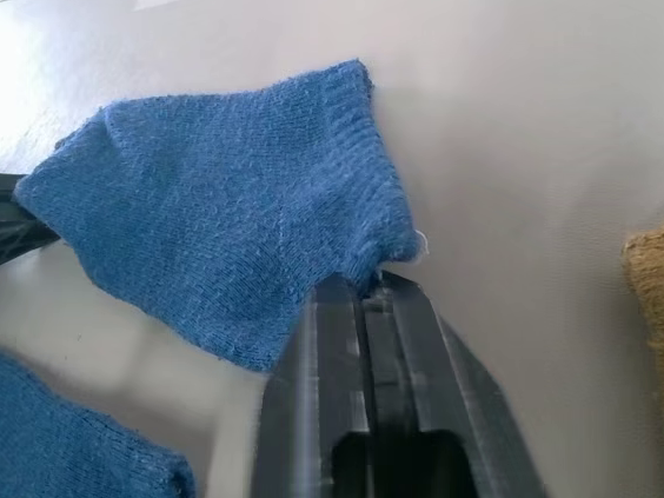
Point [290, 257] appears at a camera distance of 11 cm.
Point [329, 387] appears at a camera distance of 6 cm.
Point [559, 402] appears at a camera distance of 10 cm.
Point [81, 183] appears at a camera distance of 15 cm.
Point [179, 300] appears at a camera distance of 12 cm.
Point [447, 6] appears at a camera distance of 15 cm.
